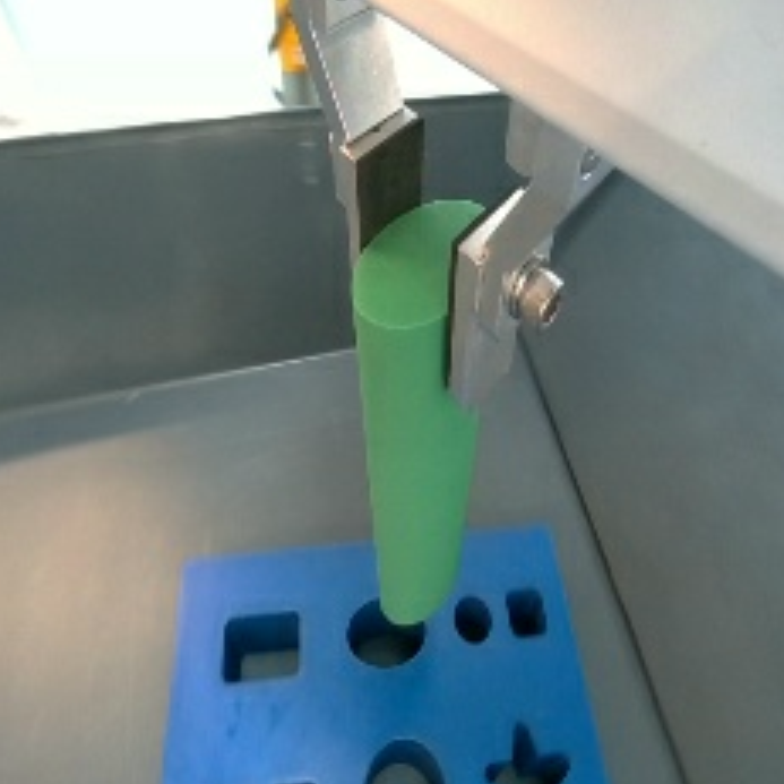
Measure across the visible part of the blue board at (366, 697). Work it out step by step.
True size ≈ 22.7 cm
Edge pixels: (171, 697), (585, 697)
Apparent size = 585 − 171 = 414 px
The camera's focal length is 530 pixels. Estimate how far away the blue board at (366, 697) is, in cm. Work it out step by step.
Depth = focal length × true size / apparent size = 530 × 22.7 / 414 = 29.1 cm
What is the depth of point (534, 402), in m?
0.45
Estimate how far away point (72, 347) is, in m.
0.40
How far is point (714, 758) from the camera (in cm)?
31.1
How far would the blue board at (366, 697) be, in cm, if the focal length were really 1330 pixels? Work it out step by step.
Depth = focal length × true size / apparent size = 1330 × 22.7 / 414 = 72.9 cm
